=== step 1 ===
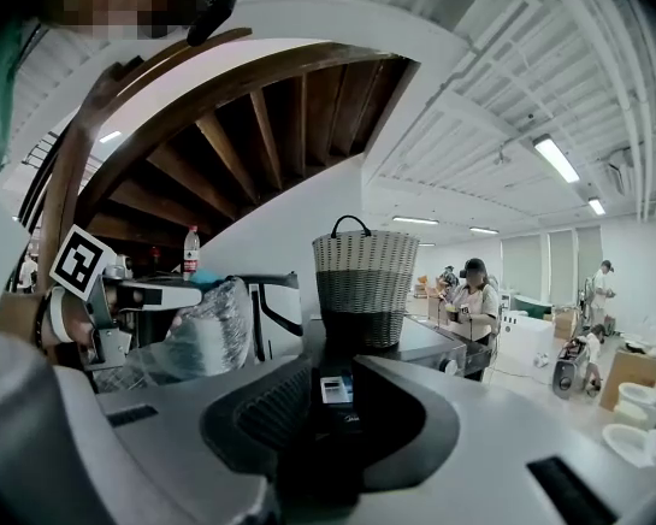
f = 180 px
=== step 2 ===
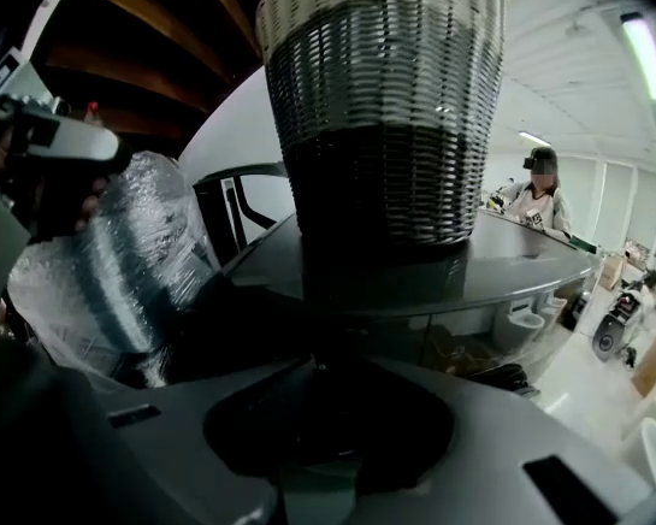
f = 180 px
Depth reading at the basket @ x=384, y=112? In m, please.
The basket @ x=384, y=112 appears at a camera distance of 0.16 meters.
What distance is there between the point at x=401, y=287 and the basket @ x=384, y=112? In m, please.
Measured point to point, the point at x=401, y=287 and the basket @ x=384, y=112 are 0.18 meters apart.
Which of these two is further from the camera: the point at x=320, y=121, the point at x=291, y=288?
Of the point at x=320, y=121 and the point at x=291, y=288, the more remote from the camera is the point at x=320, y=121.
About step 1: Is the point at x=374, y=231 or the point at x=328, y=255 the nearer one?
Comparing the point at x=374, y=231 with the point at x=328, y=255, the nearer to the camera is the point at x=374, y=231.
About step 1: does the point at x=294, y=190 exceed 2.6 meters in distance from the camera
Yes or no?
No
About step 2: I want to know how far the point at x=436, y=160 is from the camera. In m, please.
The distance from the camera to the point at x=436, y=160 is 0.17 meters.
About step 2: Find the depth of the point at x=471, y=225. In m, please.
The camera sees the point at x=471, y=225 at a depth of 0.22 meters.
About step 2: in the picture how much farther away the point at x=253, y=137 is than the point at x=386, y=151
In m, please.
The range offset of the point at x=253, y=137 beyond the point at x=386, y=151 is 1.02 meters.
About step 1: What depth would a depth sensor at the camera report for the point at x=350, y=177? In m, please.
In camera coordinates, the point at x=350, y=177 has a depth of 2.03 meters.
